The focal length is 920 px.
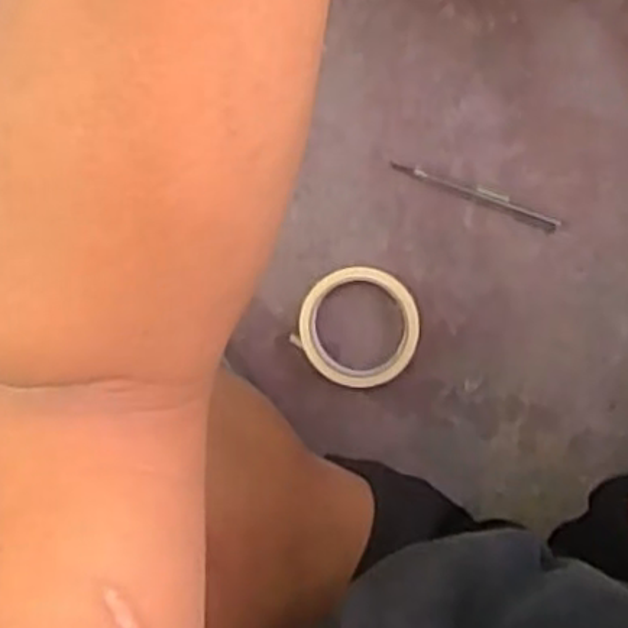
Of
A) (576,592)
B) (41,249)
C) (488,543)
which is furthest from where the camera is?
(488,543)

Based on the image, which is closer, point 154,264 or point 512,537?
point 154,264

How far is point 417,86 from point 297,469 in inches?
15.41

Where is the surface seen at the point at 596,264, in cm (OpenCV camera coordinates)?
(23.0, -4.1, 73.6)

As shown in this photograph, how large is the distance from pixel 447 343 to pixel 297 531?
340mm

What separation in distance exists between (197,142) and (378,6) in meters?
0.570

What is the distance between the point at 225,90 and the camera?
206mm

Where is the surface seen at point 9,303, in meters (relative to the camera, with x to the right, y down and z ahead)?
(-0.079, -0.003, 0.243)

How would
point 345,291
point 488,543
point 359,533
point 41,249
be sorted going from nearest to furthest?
point 41,249 < point 488,543 < point 359,533 < point 345,291

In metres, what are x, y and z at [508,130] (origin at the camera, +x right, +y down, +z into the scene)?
(0.158, -0.149, 0.730)

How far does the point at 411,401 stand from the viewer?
0.767 m

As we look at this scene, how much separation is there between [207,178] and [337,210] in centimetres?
53.9

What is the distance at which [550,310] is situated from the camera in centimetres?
74.8

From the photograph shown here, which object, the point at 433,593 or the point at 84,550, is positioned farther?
the point at 433,593

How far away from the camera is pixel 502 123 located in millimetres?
731

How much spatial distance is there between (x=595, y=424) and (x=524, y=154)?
0.754ft

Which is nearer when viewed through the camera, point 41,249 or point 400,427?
point 41,249

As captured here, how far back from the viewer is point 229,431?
414mm

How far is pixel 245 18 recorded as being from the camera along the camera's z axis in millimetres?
196

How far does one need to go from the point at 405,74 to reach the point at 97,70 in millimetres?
572

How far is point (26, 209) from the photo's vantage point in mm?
226

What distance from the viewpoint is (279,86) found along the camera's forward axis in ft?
0.720

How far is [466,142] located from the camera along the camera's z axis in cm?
73.7
